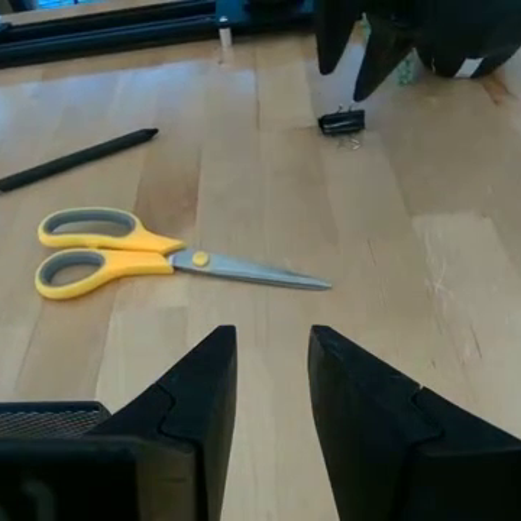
fingertip line-up move for the small black clip located at (x=337, y=123):
2.8 inches to the right, then 1.4 inches up.
end effector approach distance the small black clip located at (x=337, y=123):
11.1 inches.
